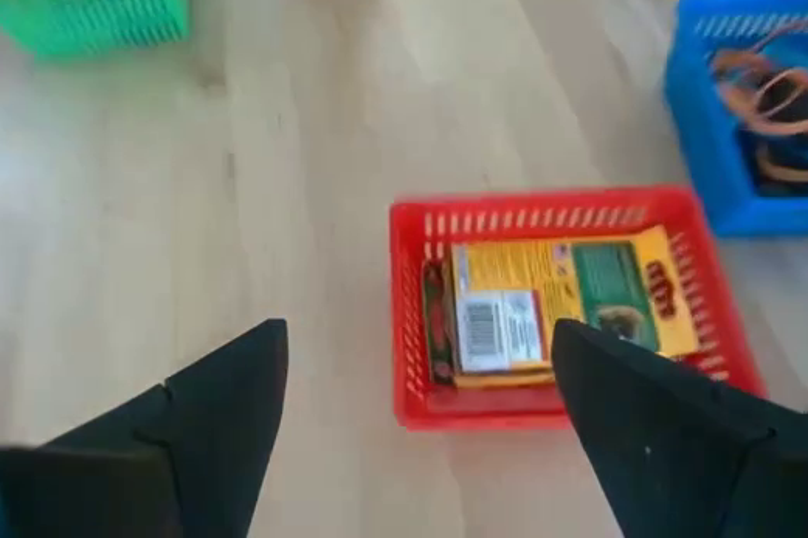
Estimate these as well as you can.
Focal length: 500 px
**Given the wrist camera frame, should the end effector be moved up or down to point directly at the green tray located at (69, 17)?**
up

**Please say whether the red tray located at (431, 222) lies to the right of the robot's hand.**
Yep

**Along the gripper's pointing direction, would the green tray located at (69, 17) lie beyond a 6 inches advance?**
Yep

**How far ahead, along the approach direction, is the red tray located at (431, 222) from the gripper fingers in inches?**
6.3

**Would you need to slide right to line up with the green tray located at (69, 17)?**
Nope

